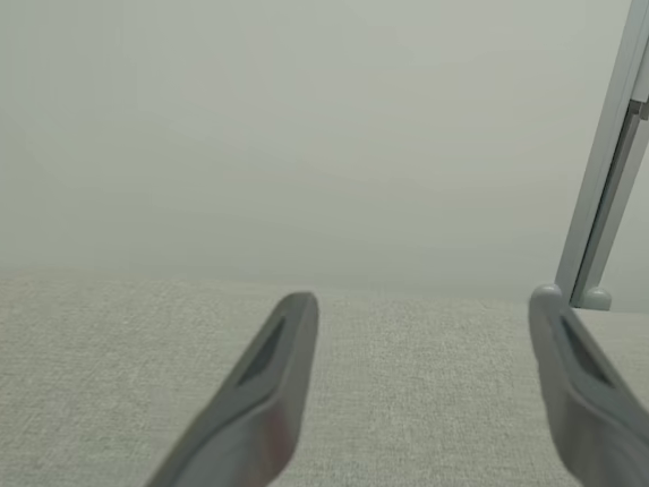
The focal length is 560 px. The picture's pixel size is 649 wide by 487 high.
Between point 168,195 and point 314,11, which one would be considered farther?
point 168,195

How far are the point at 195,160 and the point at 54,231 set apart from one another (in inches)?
8.29

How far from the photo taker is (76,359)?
1.091ft

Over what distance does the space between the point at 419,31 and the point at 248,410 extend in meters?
0.595

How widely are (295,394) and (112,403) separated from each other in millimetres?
240

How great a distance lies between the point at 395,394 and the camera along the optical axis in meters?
0.300

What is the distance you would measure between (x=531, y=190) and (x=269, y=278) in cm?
35.5

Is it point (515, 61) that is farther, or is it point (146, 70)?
point (146, 70)

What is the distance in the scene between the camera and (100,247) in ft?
2.520

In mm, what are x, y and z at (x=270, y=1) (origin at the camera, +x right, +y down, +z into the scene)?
(-54, -253, 616)

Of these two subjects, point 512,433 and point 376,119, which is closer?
point 512,433

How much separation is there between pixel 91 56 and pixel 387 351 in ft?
1.675

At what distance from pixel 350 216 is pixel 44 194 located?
1.207ft

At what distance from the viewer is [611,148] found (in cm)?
62.4

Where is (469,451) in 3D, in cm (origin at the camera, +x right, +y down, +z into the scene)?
(6.9, 10.2, 25.8)

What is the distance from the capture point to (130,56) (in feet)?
2.167

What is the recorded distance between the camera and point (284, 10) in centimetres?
61.8

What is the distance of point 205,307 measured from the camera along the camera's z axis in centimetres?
39.5

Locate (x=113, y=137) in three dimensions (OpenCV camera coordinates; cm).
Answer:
(-23.7, -12.1, 70.4)

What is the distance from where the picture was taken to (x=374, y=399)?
296mm

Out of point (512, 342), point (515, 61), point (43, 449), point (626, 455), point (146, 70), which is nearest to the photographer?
point (626, 455)

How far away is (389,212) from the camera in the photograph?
2.275 feet

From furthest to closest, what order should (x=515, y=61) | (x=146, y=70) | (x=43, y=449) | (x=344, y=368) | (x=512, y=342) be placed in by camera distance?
1. (x=146, y=70)
2. (x=515, y=61)
3. (x=512, y=342)
4. (x=344, y=368)
5. (x=43, y=449)
